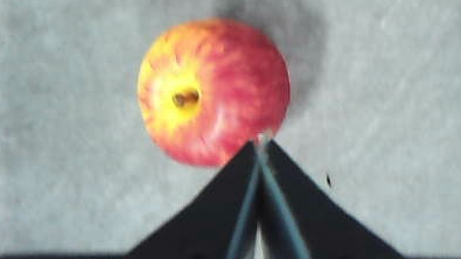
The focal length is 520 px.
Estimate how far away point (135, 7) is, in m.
0.338
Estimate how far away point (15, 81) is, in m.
0.376
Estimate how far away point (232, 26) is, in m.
0.261
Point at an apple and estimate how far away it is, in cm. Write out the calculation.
Pixel: (212, 83)
Opposite edges: (146, 126), (276, 48)
Apparent size = √((276 − 146)² + (126 − 48)²) = 152 px
Real size ≈ 7.5 cm
Distance = focal length × real size ÷ apparent size = 520 × 7.5 ÷ 152 = 25.7 cm
